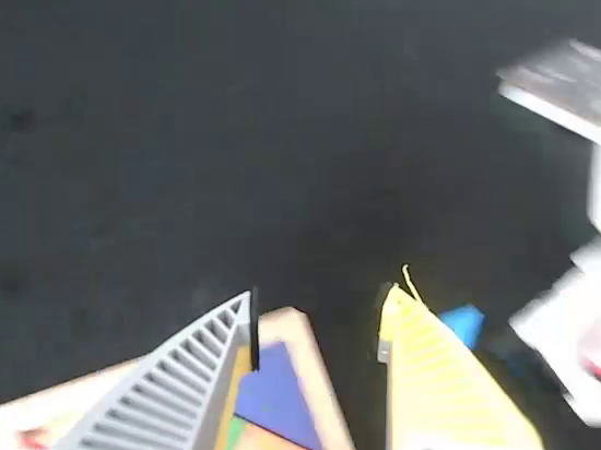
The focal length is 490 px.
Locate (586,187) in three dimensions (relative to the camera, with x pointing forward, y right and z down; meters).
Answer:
(0.289, 0.165, -0.022)

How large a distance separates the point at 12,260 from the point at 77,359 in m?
0.054

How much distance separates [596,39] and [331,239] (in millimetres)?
256

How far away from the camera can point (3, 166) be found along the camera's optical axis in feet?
0.759

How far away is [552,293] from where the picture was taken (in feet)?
0.832

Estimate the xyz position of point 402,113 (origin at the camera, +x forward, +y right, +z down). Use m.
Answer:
(0.291, 0.060, -0.065)

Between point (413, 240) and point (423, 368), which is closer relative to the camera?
point (423, 368)

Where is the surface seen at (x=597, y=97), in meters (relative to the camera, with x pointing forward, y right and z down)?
(0.323, 0.191, -0.082)

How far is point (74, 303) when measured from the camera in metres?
0.211

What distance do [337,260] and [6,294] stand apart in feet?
0.481

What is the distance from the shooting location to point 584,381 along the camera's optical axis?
23.5 centimetres

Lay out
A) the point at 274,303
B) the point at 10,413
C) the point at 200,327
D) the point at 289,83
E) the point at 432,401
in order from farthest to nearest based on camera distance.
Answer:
the point at 289,83 > the point at 274,303 > the point at 10,413 > the point at 200,327 > the point at 432,401

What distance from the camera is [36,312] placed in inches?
8.11

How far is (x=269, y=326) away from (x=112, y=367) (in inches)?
2.65

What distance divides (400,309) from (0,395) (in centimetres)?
16.4

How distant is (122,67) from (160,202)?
84 millimetres

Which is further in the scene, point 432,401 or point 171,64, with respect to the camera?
point 171,64

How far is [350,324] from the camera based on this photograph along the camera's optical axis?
0.228 m

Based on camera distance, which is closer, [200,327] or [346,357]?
[200,327]

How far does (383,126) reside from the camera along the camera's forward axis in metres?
0.284

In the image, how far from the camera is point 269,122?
0.271 meters

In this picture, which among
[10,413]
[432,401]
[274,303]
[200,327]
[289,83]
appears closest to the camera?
[432,401]

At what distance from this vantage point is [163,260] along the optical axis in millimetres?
226
